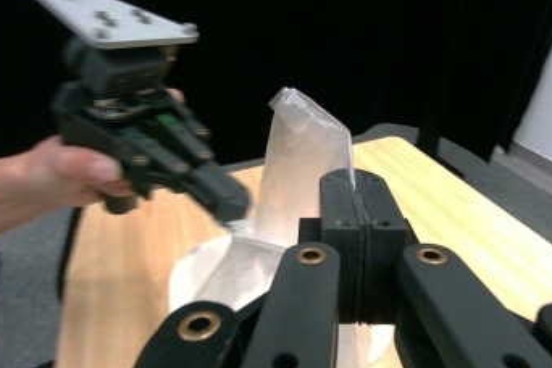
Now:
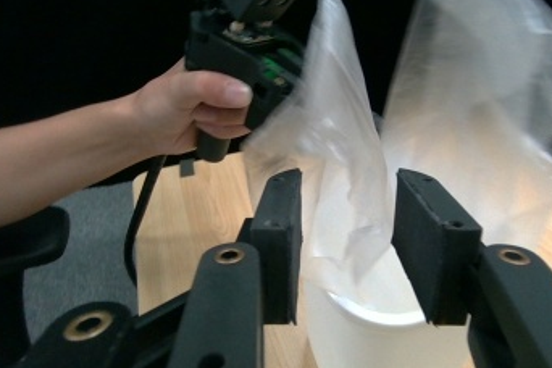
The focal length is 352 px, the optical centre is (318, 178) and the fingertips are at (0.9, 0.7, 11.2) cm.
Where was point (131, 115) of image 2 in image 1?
[23, 177]
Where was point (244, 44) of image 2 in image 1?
[112, 120]
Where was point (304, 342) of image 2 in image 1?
out of view
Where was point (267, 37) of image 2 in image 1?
[142, 107]
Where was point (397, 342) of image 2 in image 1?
out of view
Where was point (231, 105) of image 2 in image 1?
[100, 181]
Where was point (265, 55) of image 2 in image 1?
[139, 125]
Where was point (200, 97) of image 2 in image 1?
[69, 173]
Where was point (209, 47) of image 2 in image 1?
[73, 126]
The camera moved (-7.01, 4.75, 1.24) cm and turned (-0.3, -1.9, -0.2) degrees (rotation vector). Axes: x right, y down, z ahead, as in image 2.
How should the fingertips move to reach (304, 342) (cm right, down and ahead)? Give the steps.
Same point in image 1: out of view, so can't triangulate
Depth by eye ≈ 31.0 cm
Right of the camera ≈ -1.3 cm
Down from the camera ≈ 14.6 cm
From the fingertips = (right, down, depth) − fingertips = (-1.3, 14.6, 31.0) − (0.9, 0.7, 11.2) = (-2.2, 13.9, 19.8) cm
Between the fingers? no
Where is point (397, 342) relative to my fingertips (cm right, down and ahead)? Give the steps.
Same point in image 1: out of view, so can't triangulate
Depth by eye ≈ 16.9 cm
Right of the camera = (x − centre x) × depth / focal length = (397 − 318) × 16.9 / 352 = 3.8 cm
Down from the camera = (y − centre y) × depth / focal length = (342 − 178) × 16.9 / 352 = 7.9 cm
From the fingertips = (right, down, depth) − fingertips = (3.8, 7.9, 16.9) − (0.9, 0.7, 11.2) = (2.9, 7.2, 5.7) cm
Between the fingers? no
